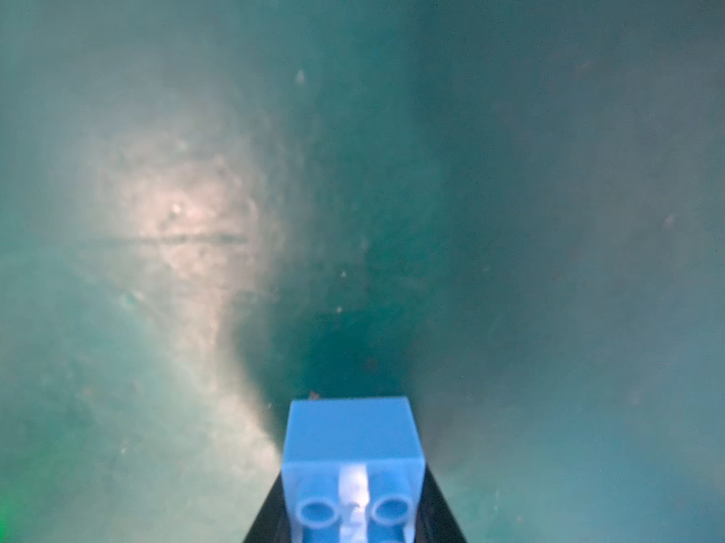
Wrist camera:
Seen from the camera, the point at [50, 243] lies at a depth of 61 mm.
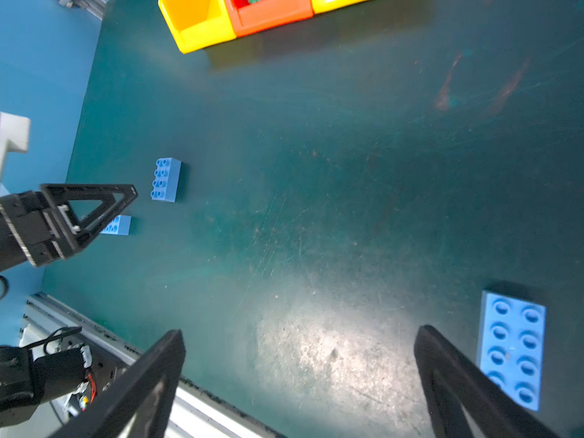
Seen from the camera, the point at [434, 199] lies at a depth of 224 mm.
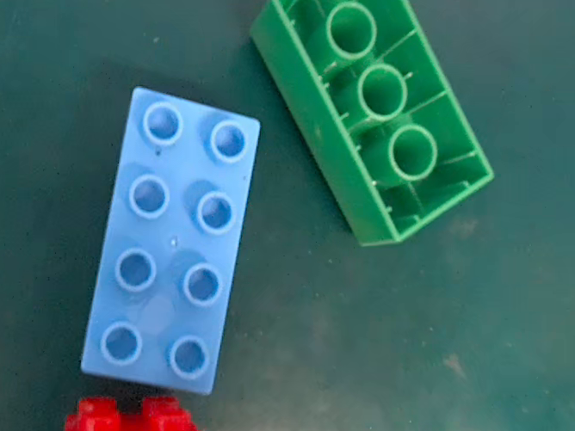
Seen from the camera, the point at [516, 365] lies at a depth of 189 mm.
